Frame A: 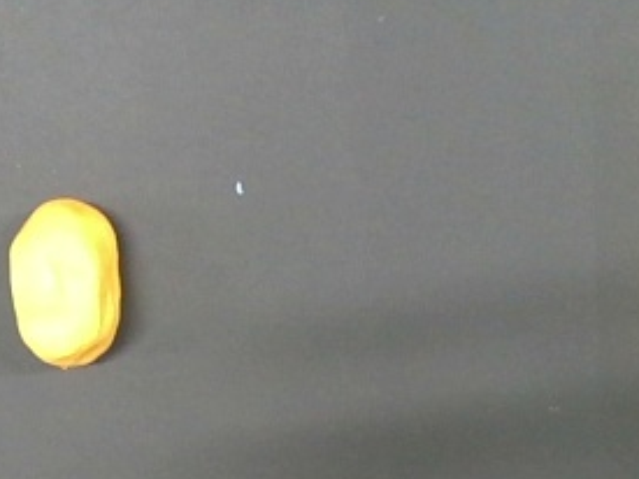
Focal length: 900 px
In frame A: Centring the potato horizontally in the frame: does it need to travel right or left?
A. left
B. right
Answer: B
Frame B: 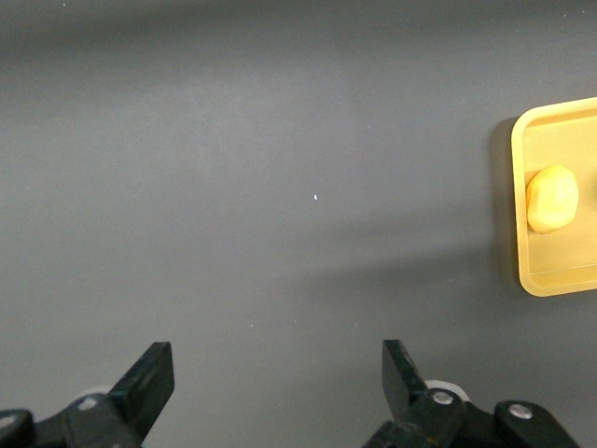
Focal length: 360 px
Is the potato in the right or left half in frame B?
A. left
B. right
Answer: B
